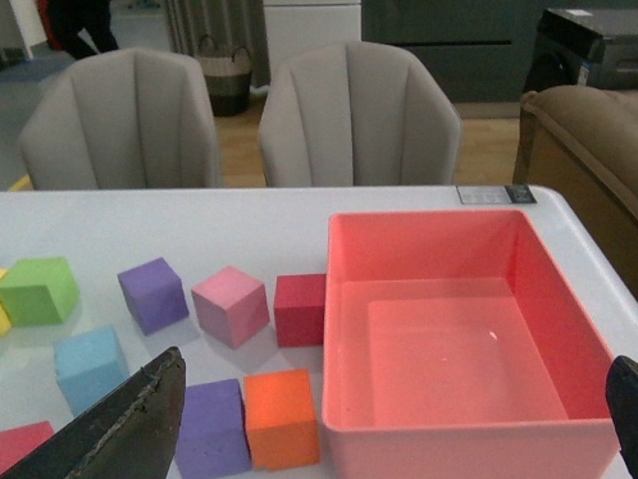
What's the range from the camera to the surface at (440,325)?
The depth is 58.8cm.

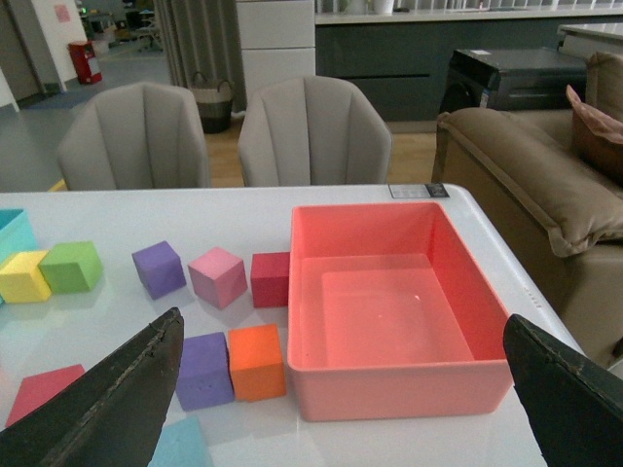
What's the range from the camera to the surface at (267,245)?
The depth is 72.0cm.

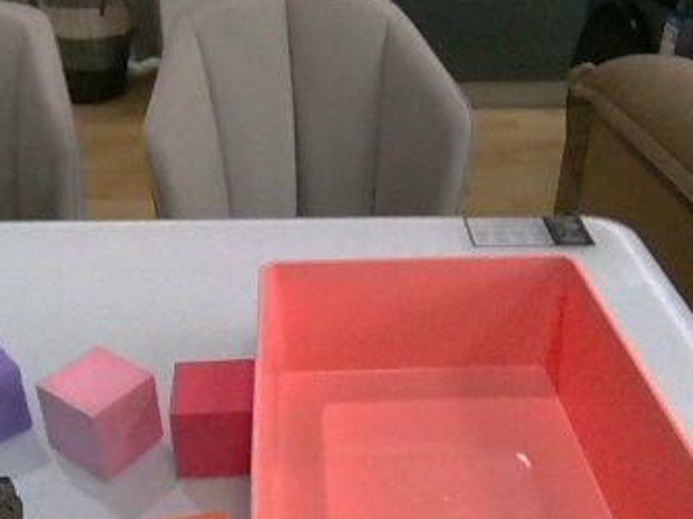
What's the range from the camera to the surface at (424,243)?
The depth is 89.0cm.

